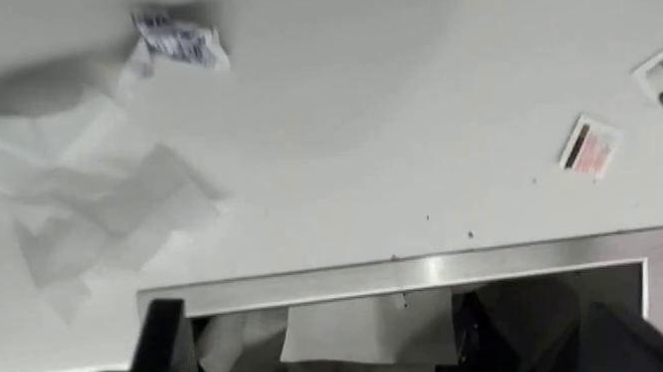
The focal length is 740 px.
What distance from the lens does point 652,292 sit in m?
0.417

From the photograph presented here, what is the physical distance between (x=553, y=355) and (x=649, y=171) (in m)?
0.138

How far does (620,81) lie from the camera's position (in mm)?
401

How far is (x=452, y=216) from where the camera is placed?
1.325ft

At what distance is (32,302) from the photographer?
38.4 cm

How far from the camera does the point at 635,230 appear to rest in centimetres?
41.6

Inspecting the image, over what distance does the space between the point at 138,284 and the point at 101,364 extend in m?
0.053

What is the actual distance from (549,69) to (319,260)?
5.98 inches

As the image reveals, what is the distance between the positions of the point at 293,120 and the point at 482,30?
10.4 cm

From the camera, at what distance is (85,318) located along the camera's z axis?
39.0cm

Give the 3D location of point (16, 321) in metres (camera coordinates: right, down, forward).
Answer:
(-0.174, 0.074, 0.385)

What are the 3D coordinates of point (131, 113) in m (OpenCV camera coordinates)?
(-0.103, -0.037, 0.374)

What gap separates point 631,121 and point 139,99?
0.253 meters

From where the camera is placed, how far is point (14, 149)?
365mm

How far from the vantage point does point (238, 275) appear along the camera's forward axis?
397 millimetres

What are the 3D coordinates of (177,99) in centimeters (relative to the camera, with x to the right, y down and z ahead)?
(-7.9, -4.4, 37.6)

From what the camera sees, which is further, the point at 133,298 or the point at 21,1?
the point at 133,298

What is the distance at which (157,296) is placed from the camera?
0.391 meters

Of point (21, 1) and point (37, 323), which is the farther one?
point (37, 323)

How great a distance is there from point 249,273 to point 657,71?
0.232 meters
